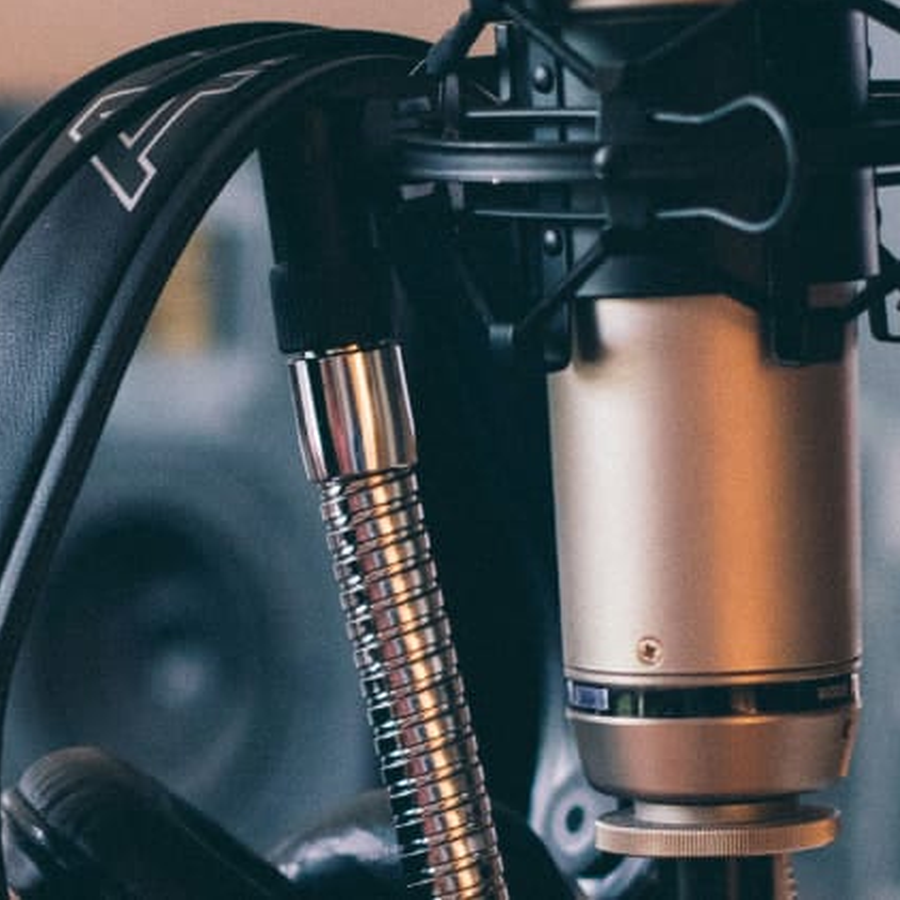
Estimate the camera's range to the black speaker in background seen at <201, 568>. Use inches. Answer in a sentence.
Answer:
From where the picture was taken, the black speaker in background seen at <201, 568> is about 45in away.
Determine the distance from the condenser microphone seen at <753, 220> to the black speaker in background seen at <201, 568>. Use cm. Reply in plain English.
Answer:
Straight-line distance, the condenser microphone seen at <753, 220> to the black speaker in background seen at <201, 568>: 65cm.
